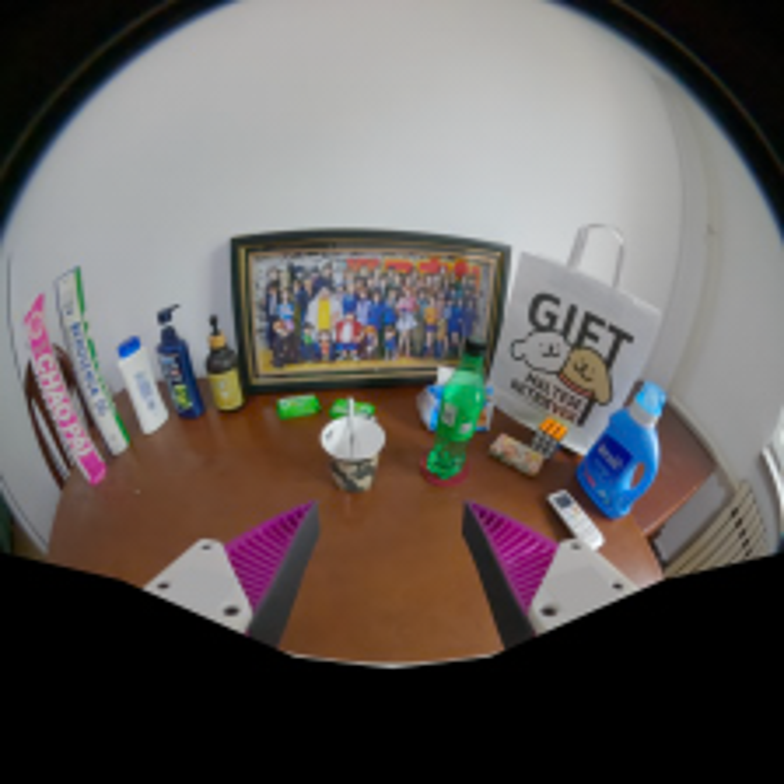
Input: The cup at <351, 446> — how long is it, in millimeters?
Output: It's 116 mm long.
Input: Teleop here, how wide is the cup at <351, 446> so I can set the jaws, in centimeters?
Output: Around 7.2 cm, I'd say.
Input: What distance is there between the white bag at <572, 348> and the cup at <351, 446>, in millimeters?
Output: roughly 444 mm
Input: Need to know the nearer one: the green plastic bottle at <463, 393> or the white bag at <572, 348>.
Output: The green plastic bottle is closest.
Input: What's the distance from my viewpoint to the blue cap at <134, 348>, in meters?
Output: 0.429 m.
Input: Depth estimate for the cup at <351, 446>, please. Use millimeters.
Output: The camera is 483 mm from the cup at <351, 446>.
